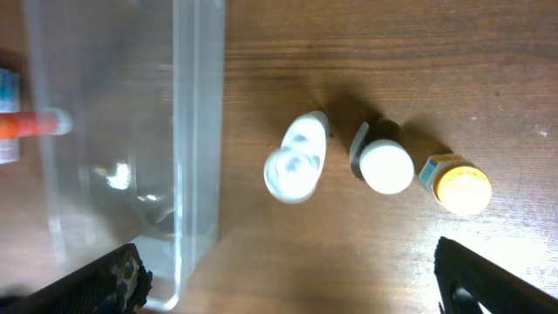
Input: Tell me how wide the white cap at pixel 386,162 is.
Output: Just about 3.5 centimetres.
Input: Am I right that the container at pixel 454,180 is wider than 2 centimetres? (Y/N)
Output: Y
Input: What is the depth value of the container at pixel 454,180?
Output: Somewhere near 22.4 centimetres.
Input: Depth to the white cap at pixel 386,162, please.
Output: Roughly 17.4 centimetres from the viewpoint.
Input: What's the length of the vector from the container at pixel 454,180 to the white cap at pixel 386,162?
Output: Approximately 9.1 centimetres.
